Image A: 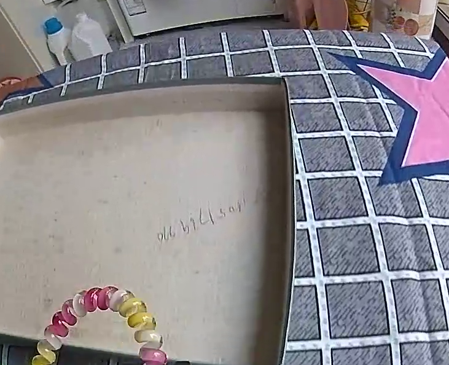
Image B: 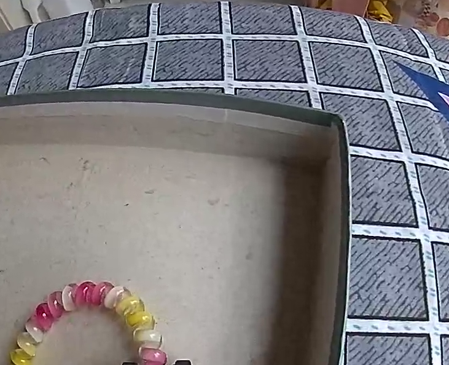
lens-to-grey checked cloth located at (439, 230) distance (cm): 14.9
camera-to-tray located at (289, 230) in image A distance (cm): 21.7
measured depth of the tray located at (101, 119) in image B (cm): 15.7
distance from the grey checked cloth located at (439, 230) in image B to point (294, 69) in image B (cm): 10.7
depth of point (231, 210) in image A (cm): 25.3
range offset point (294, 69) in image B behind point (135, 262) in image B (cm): 5.7
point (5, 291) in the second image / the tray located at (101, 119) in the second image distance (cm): 8.5
